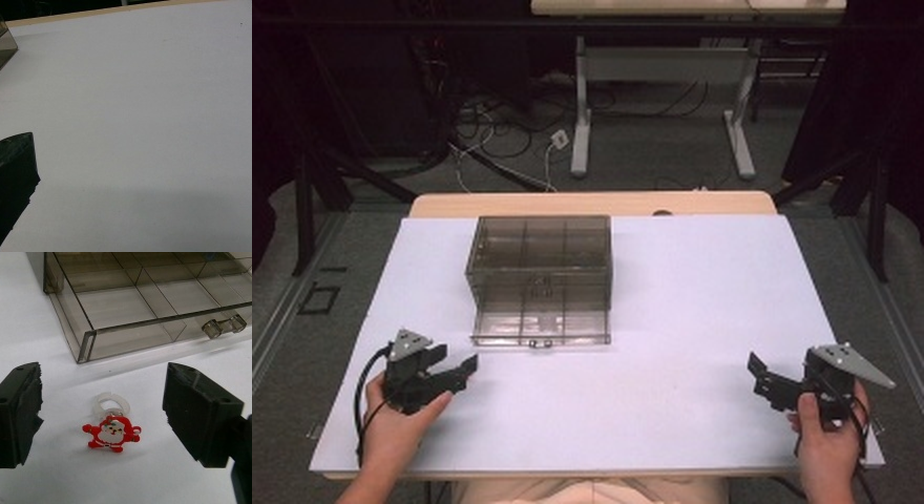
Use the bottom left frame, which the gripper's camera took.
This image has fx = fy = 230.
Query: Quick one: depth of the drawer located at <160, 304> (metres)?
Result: 0.201
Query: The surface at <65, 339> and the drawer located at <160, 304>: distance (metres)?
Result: 0.092
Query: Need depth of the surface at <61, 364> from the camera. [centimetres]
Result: 14.2
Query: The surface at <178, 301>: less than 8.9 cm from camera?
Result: No.
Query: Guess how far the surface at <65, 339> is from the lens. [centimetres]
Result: 15.5
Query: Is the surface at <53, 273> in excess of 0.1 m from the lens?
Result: Yes.
